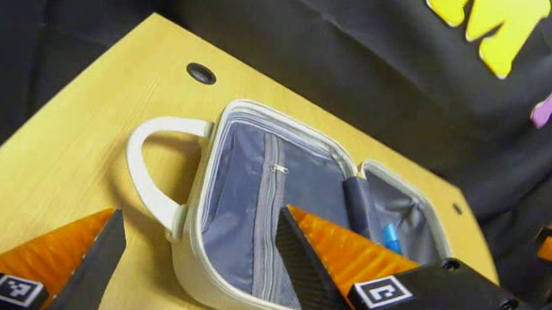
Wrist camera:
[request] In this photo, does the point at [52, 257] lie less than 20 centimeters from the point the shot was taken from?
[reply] yes
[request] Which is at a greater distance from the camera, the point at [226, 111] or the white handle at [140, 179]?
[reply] point at [226, 111]
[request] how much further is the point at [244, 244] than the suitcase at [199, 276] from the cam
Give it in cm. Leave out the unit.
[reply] 5.2
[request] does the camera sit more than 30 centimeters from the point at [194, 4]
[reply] yes
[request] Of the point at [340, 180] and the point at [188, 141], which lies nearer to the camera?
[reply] point at [188, 141]
